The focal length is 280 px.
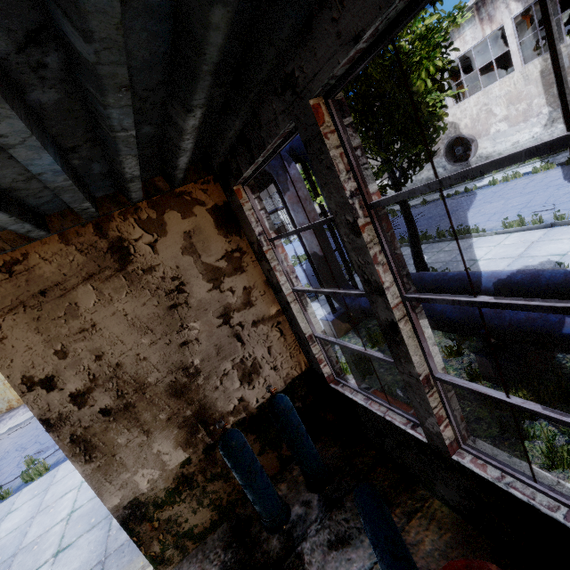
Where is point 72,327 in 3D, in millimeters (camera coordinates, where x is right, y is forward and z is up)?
(-2501, 3355, -498)

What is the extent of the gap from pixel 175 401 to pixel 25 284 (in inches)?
87.1

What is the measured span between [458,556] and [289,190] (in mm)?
6352

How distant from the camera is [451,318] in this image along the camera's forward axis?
4.50 meters

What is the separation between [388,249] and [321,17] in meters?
1.46

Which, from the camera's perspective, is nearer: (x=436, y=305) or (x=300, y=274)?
(x=436, y=305)

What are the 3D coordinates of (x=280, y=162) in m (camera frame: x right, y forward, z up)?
(-0.11, 6.51, 2.80)

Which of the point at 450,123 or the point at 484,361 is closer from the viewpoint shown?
the point at 484,361

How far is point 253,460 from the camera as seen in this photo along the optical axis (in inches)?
142

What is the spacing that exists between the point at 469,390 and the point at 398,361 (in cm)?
55

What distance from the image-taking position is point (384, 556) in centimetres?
274

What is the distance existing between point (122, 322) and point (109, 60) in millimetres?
3014

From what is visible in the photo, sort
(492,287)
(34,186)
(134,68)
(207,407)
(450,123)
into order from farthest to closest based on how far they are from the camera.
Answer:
(450,123), (492,287), (207,407), (34,186), (134,68)

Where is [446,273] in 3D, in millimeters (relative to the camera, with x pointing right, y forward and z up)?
(3215, 5668, 221)

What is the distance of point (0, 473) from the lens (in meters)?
9.90

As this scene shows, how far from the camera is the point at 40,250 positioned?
3217mm

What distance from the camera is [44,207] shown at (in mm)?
2844

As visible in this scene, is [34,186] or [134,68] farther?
[34,186]

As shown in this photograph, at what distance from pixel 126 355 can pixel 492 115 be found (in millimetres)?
24745

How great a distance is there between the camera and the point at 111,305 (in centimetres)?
352

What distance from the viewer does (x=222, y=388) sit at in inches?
162

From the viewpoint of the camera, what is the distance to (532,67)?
16.1m

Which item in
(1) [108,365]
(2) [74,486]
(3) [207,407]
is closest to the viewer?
(1) [108,365]
